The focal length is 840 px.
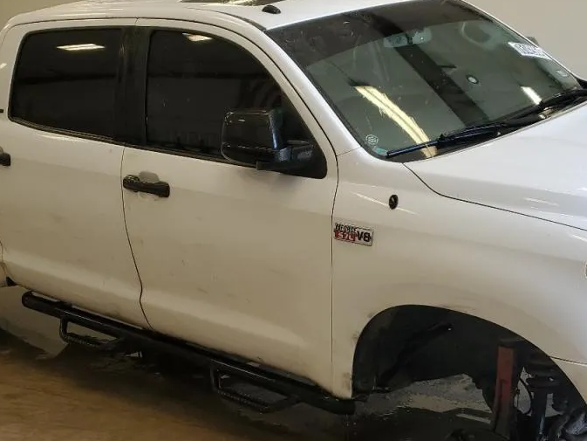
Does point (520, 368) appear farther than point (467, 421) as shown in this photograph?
No

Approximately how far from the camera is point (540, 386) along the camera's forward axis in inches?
107

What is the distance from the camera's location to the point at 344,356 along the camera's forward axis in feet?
9.64

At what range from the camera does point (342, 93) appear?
3.04 meters

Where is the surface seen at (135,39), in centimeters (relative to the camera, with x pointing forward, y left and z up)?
(365, 67, 77)

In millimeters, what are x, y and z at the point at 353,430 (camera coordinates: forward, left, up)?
(3728, -271, -940)

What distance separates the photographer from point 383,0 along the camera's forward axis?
364cm

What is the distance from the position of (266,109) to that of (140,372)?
2.12m

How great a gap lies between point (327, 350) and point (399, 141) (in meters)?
0.79

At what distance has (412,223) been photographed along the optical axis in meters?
2.65

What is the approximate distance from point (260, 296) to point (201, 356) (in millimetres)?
545

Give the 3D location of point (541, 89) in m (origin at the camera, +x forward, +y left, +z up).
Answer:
(3.45, -1.04, 0.55)

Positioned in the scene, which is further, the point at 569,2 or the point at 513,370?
the point at 569,2

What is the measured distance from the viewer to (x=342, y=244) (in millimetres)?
2838

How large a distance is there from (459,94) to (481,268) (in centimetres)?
94

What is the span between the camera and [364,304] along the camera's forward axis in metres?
2.82

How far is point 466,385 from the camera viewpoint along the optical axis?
4.18 metres

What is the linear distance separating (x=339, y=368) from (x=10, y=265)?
2095 millimetres

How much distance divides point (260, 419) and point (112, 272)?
0.96 meters

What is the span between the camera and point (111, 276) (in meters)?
3.76

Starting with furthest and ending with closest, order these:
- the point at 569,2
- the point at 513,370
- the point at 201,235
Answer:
the point at 569,2, the point at 201,235, the point at 513,370

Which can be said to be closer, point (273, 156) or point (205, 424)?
point (273, 156)

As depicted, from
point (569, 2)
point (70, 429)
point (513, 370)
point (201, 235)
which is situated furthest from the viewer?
point (569, 2)
